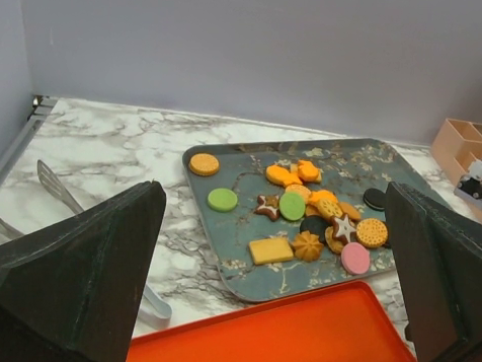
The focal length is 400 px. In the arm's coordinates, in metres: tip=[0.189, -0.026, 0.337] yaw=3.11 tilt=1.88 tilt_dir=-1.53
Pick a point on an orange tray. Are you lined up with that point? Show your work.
Orange tray: pixel (268, 344)
Spot straight below the gripper: below the image
Error right in the image ≈ 0.064 m
Error up in the image ≈ 0.139 m
Image right, in the arm's axes = (cos(yaw), sin(yaw)) = (cos(3.11), sin(3.11)) = (-1.000, 0.032)
Image up, in the arm's axes = (-sin(yaw), cos(yaw)) = (-0.032, -1.000)
Move = error right × image right + error up × image up = 0.064 × (-1.000, 0.032) + 0.139 × (-0.032, -1.000) = (-0.068, -0.137) m
Goal = tip + move = (0.189, -0.026) + (-0.068, -0.137) = (0.121, -0.163) m
Distance to move = √((-0.068)² + (-0.137)²) = 0.153 m
Lined up (within 0.02 m)? 0.153 ≥ 0.02, so no
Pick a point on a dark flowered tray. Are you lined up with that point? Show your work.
Dark flowered tray: pixel (245, 279)
Spot straight below the gripper: below the image
Error right in the image ≈ 0.029 m
Error up in the image ≈ 0.216 m
Image right, in the arm's axes = (cos(yaw), sin(yaw)) = (cos(3.11), sin(3.11)) = (-1.000, 0.032)
Image up, in the arm's axes = (-sin(yaw), cos(yaw)) = (-0.032, -1.000)
Move = error right × image right + error up × image up = 0.029 × (-1.000, 0.032) + 0.216 × (-0.032, -1.000) = (-0.036, -0.215) m
Goal = tip + move = (0.189, -0.026) + (-0.036, -0.215) = (0.153, -0.241) m
Distance to move = √((-0.036)² + (-0.215)²) = 0.218 m
Lined up (within 0.02 m)? 0.218 ≥ 0.02, so no
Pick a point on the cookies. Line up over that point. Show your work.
Cookies: pixel (308, 218)
Spot straight below the gripper: below the image
Error right in the image ≈ 0.108 m
Error up in the image ≈ 0.322 m
Image right, in the arm's axes = (cos(yaw), sin(yaw)) = (cos(3.11), sin(3.11)) = (-1.000, 0.032)
Image up, in the arm's axes = (-sin(yaw), cos(yaw)) = (-0.032, -1.000)
Move = error right × image right + error up × image up = 0.108 × (-1.000, 0.032) + 0.322 × (-0.032, -1.000) = (-0.118, -0.319) m
Goal = tip + move = (0.189, -0.026) + (-0.118, -0.319) = (0.071, -0.345) m
Distance to move = √((-0.118)² + (-0.319)²) = 0.340 m
Lined up before the move (within 0.02 m)? 0.340 ≥ 0.02, so no
